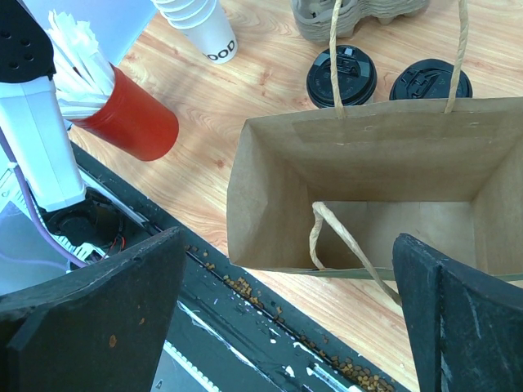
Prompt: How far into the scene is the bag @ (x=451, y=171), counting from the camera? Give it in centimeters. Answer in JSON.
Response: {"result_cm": 35.4}

